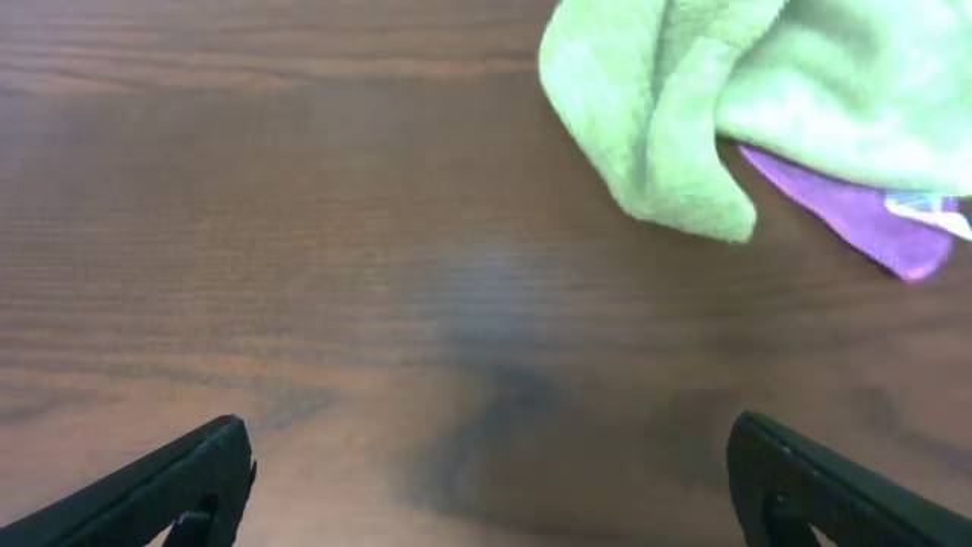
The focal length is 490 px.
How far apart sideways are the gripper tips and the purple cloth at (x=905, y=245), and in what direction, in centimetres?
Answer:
18.3 to the right
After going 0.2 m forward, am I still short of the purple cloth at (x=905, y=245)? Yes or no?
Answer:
No
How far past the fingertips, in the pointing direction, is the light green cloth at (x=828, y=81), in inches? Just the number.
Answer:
6.6
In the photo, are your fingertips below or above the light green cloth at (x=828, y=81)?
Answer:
Below
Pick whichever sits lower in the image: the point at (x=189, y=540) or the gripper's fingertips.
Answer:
The point at (x=189, y=540)
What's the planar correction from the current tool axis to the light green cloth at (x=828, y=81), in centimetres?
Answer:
15.6 to the right, then 5.8 up
